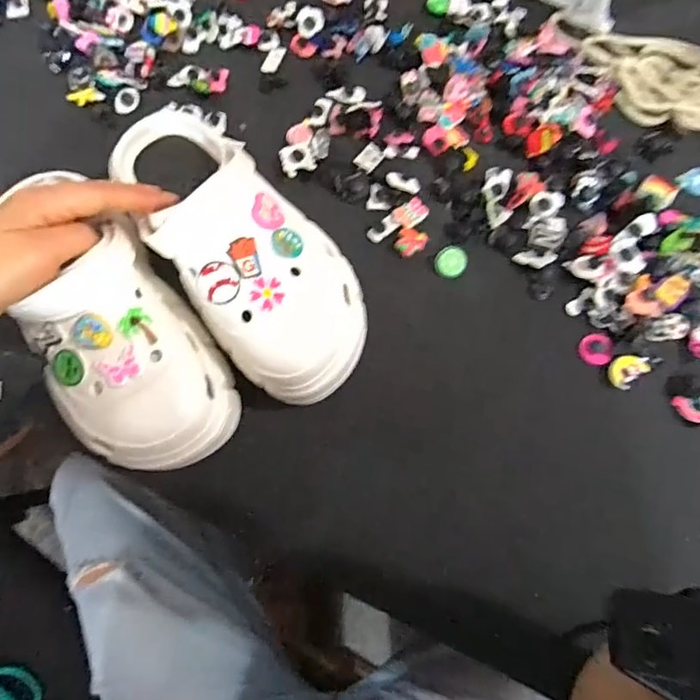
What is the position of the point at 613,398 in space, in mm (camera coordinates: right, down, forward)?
(215, 40, 393)

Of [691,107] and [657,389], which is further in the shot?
[691,107]

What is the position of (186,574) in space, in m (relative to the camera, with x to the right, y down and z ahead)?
(-0.186, 0.255, 0.548)

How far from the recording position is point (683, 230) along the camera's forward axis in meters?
0.408

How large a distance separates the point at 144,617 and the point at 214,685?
0.103m

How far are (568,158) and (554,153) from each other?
15 mm

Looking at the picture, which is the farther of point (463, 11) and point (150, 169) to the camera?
point (463, 11)

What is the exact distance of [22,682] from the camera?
2.035 ft

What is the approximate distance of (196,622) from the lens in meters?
0.529

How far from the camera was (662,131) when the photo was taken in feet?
1.479

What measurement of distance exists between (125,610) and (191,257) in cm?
41.5

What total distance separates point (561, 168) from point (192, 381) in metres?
0.375

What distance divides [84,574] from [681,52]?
2.748 ft

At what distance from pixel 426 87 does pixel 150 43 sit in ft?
0.931

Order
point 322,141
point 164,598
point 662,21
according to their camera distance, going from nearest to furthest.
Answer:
point 322,141 → point 164,598 → point 662,21

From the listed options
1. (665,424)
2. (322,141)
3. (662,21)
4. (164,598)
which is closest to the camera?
(665,424)

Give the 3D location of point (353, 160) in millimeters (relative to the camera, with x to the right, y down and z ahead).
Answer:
(4, -176, 448)

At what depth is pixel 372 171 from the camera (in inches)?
17.46

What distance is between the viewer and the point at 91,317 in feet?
1.014

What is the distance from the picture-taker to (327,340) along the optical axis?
336 millimetres

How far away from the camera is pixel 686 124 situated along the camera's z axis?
462 mm

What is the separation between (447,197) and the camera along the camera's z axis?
0.438 m

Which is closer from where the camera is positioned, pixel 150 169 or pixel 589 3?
pixel 150 169
